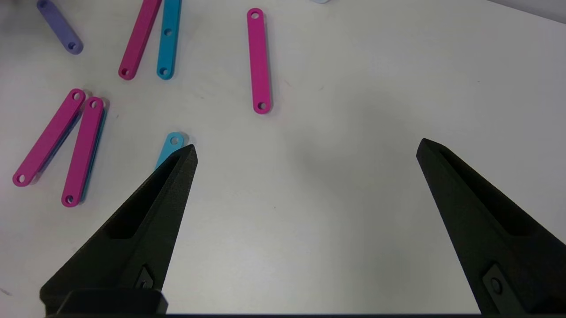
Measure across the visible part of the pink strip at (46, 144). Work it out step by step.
Physical size ~ 12.9 cm
Opposite edges: (18, 186), (82, 91)
Apparent size = sqrt((82 - 18)**2 + (186 - 91)**2) = 115 px
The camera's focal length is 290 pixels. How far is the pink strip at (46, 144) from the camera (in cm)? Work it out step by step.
Depth = focal length * physical size / apparent size = 290 * 12.9 / 115 = 32.5 cm
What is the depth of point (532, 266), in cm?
6.8
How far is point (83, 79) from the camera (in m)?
0.354
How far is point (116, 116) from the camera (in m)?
0.345
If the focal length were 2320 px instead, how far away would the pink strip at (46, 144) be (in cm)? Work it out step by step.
Depth = focal length * physical size / apparent size = 2320 * 12.9 / 115 = 260.2 cm
